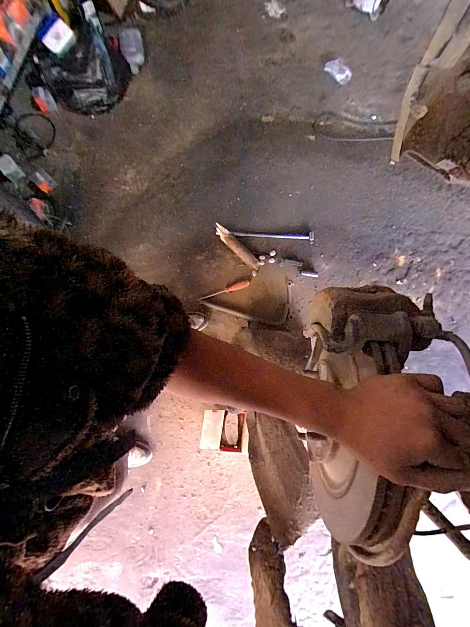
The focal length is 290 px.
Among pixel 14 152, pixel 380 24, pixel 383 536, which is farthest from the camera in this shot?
pixel 380 24

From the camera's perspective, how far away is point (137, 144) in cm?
170.6

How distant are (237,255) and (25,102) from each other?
1.358 metres

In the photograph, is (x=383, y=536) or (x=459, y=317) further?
(x=459, y=317)

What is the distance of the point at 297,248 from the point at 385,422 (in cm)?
131.7

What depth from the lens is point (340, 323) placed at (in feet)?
1.231

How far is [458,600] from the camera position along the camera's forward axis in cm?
128.0

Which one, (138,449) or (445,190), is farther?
(445,190)

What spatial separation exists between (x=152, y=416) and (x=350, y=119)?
207.9 centimetres

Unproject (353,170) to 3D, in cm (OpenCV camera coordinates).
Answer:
(66.0, -79.8, 160.2)

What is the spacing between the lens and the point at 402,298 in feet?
1.214

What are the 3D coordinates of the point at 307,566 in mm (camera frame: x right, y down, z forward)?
(324, 1129, 1282)

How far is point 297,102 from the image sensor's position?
1795 mm

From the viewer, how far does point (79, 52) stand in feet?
4.628

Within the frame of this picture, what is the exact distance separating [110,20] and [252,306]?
1747mm

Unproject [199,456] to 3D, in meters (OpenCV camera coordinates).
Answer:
(-0.165, 0.659, 1.327)

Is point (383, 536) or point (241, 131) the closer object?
point (383, 536)

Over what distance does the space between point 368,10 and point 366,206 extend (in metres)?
1.065

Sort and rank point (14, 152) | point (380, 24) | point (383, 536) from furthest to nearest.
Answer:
point (380, 24), point (14, 152), point (383, 536)

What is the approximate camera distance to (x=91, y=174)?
5.408 feet

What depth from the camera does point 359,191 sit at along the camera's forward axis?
1572 mm

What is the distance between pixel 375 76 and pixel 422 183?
2.355 ft

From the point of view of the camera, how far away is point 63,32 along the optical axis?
1357mm
